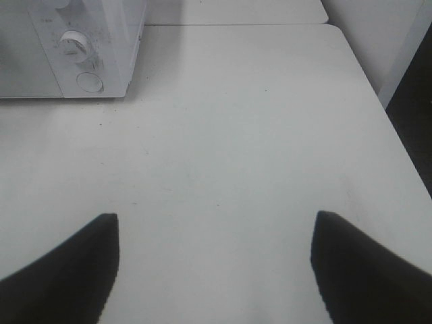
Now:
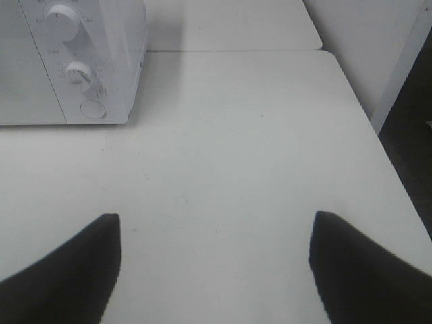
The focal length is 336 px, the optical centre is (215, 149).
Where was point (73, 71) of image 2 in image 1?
[67, 41]
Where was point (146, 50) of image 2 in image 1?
[145, 24]
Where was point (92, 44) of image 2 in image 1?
[86, 12]
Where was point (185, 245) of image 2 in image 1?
[185, 220]
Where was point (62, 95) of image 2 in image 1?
[57, 67]
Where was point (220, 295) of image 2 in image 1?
[219, 269]
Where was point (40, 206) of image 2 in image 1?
[36, 181]
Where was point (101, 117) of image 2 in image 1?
[98, 91]
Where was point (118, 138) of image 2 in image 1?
[116, 113]
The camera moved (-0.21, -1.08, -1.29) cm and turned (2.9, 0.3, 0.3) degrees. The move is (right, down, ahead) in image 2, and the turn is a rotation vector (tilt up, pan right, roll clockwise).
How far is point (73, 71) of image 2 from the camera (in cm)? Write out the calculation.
Match in image 1: (67, 41)
Lens distortion: small
Without the rotation = (67, 41) rotated by (-2.9, -0.3, -0.3) degrees = (67, 60)
Shift in y = 60 - 71 = -11 px
Pixels from centre = 60 - 149 = -89 px
Depth = (focal length · move down - pixels from centre · move ahead) / shift = (336 · (-1.08) - (-89) · (-1.29)) / (-11) = (-362.88 - 114.81) / (-11) = -477.69 / (-11) = 43.4 cm
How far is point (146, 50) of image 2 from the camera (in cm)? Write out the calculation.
Match in image 1: (145, 24)
Lens distortion: small
Without the rotation = (145, 24) rotated by (-2.9, -0.3, -0.3) degrees = (144, 43)
Shift in y = 43 - 50 = -7 px, too small to triangulate
Estimated depth ≈ 72.0 cm
